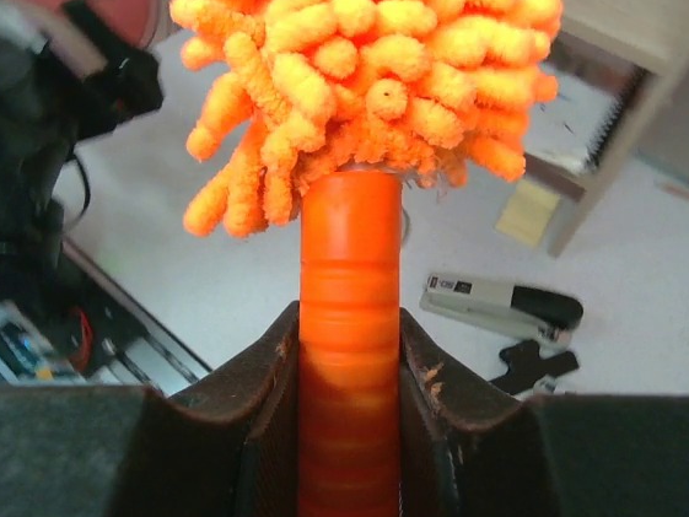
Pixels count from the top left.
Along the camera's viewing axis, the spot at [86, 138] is 0.44 m out.
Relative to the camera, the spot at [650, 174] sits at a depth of 0.59 m.
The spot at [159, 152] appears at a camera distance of 0.62 m.
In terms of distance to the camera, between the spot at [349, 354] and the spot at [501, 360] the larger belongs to the spot at [501, 360].
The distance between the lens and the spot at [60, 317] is 0.49 m.
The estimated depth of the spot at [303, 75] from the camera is 0.09 m.
